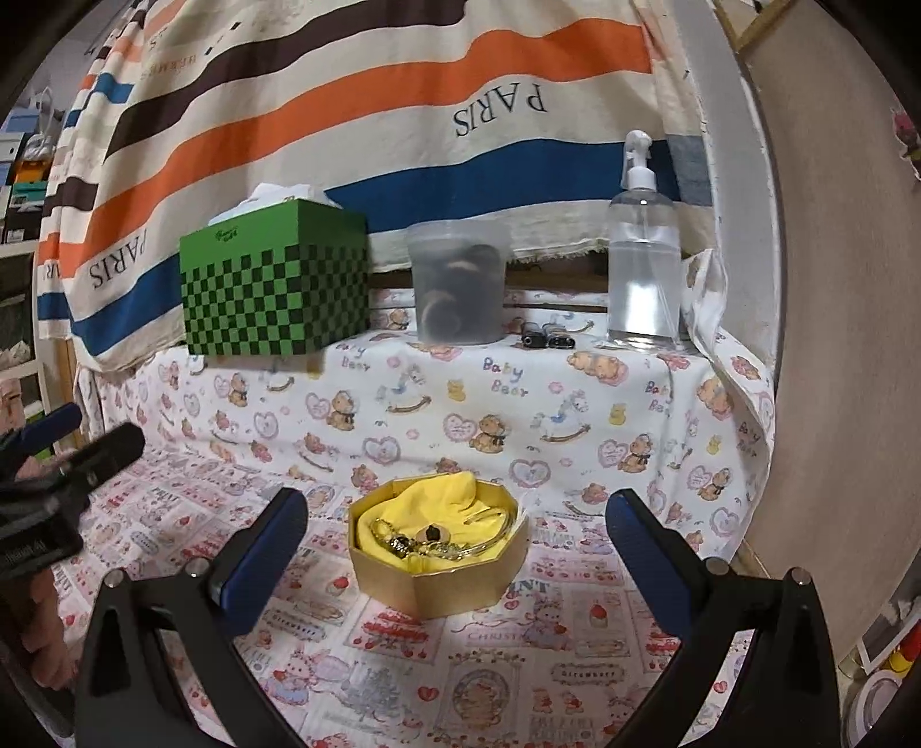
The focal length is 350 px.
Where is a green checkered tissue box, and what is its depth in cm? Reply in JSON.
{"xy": [277, 282], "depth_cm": 25.8}
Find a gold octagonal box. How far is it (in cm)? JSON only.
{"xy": [444, 582], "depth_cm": 17.7}
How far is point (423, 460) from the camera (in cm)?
30.6
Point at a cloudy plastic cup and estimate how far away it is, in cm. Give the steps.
Position in the image: (457, 282)
Edge pixels: (412, 286), (504, 279)
Span in pixels = √((504 − 412)² + (286 − 279)²) = 92 px
Actual span ≈ 7.9 cm
Distance from the camera = focal length × actual span / span in pixels = 350 × 7.9 / 92 = 30.1 cm
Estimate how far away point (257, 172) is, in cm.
33.7
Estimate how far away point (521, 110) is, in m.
0.250
